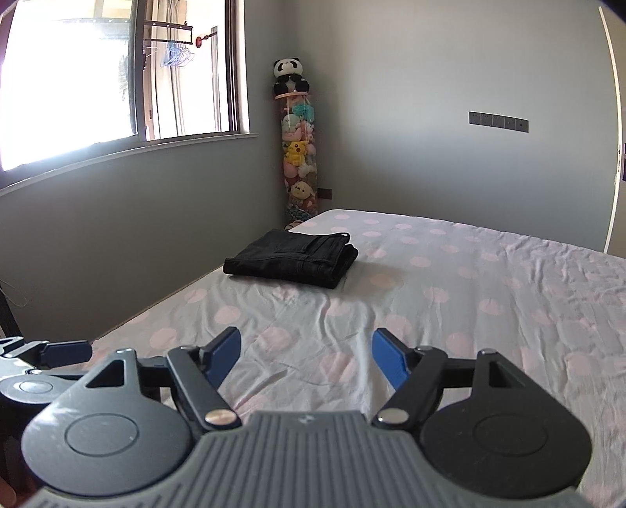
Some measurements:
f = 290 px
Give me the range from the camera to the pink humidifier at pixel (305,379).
no pink humidifier in view
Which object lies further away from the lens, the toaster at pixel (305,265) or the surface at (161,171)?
not in view
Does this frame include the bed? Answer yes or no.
yes
